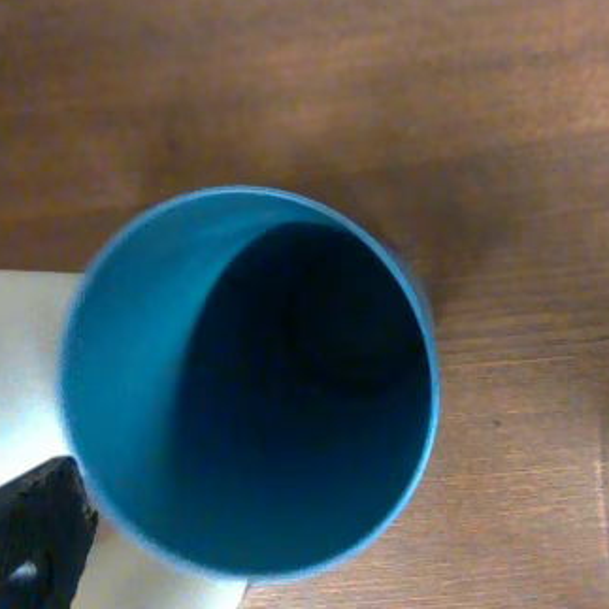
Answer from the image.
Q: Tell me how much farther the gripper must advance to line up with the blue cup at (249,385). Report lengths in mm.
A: 127 mm
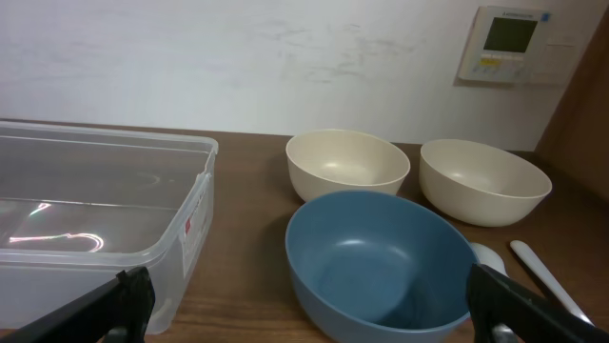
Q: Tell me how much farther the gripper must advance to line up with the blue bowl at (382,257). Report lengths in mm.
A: 191 mm
